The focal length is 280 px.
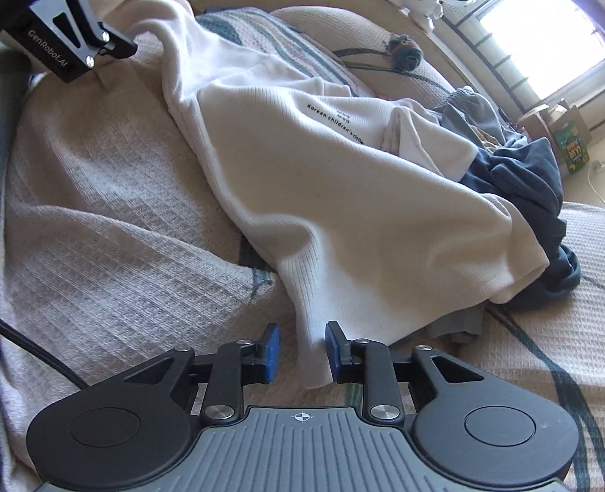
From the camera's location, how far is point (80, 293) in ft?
0.445

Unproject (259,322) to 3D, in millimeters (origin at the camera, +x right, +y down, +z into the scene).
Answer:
(-28, 37, 171)

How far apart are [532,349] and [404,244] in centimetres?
18.2

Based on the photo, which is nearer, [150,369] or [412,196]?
[150,369]

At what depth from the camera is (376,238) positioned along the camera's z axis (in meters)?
0.216

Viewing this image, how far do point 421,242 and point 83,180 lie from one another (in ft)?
0.870

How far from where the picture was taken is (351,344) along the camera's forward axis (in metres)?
0.099

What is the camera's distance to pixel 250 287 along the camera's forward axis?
0.172 metres

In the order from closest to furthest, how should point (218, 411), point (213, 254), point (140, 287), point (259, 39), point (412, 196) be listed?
point (218, 411) → point (140, 287) → point (213, 254) → point (412, 196) → point (259, 39)

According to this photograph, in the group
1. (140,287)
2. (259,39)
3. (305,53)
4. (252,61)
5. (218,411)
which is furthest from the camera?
(305,53)

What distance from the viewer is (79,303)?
133 millimetres

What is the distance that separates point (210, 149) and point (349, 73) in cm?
35.6

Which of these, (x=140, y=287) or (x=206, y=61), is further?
(x=206, y=61)

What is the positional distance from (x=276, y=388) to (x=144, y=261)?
121 mm

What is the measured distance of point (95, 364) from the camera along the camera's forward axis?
0.394ft

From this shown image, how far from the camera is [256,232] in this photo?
0.626 ft

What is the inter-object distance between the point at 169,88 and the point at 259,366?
21.5 cm

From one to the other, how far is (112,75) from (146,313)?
206mm

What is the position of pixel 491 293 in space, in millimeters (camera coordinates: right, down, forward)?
(167, 28, 211)

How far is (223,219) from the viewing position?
201 mm

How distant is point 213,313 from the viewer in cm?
16.0

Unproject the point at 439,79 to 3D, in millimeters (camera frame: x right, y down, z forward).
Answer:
(295, -399, 471)
